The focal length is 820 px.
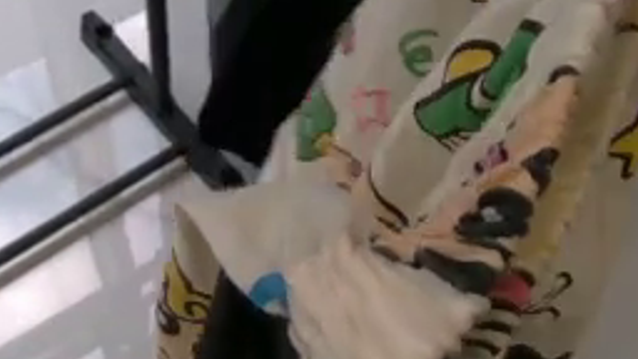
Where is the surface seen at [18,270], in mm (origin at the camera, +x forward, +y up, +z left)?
(1024, -119, 396)

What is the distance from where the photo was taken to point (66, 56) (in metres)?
1.236

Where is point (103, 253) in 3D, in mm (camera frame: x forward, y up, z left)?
(1055, -98, 290)

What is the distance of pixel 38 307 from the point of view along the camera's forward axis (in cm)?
99.9

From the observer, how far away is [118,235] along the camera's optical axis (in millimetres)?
1072

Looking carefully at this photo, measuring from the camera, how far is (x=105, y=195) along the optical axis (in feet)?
3.580

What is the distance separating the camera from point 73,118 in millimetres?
1167

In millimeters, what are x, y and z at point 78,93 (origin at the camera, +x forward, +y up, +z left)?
(1201, 130, 365)

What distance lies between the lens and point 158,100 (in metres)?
1.147

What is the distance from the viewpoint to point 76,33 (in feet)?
4.141

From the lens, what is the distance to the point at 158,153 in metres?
1.152

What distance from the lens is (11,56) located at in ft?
4.009
